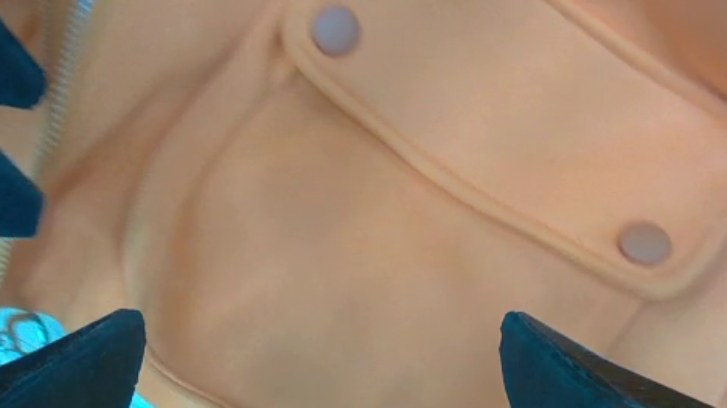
Must the jaws be moved left so they line up with the snap-flap patch pocket at (504, 191)? Return JSON.
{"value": false}
how far left-right is the zipper strip at (56, 109) relative to the hand
(in inches) Roughly is fine. Return JSON. Positive means right.
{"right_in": -4}
Would the zipper strip at (56, 109) remain out ahead of the end effector after it moves 1.7 inches forward? Return JSON.
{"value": true}
